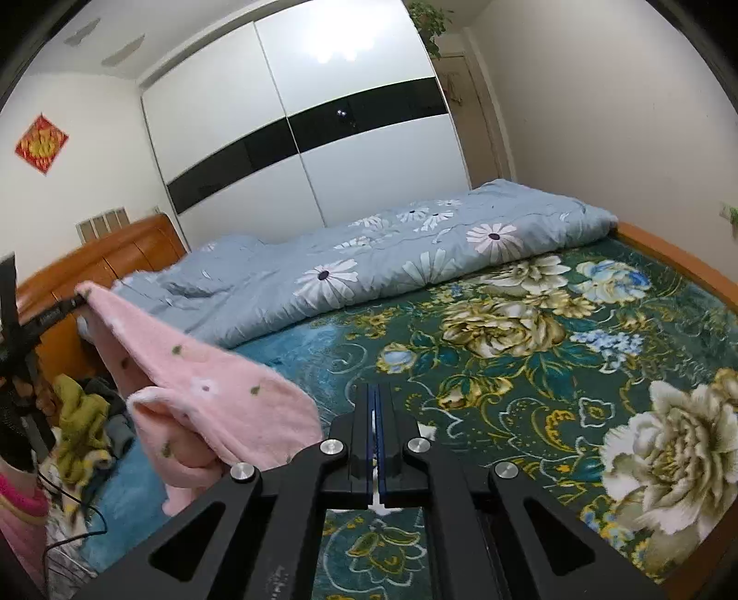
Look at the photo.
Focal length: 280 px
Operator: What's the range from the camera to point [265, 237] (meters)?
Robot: Close to 1.831 m.
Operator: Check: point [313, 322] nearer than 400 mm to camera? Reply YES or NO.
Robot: NO
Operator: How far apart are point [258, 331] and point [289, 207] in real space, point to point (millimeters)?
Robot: Close to 1298 mm.
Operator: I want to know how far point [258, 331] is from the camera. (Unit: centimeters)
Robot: Approximately 73.1 cm.
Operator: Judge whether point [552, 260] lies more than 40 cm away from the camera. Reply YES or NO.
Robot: YES
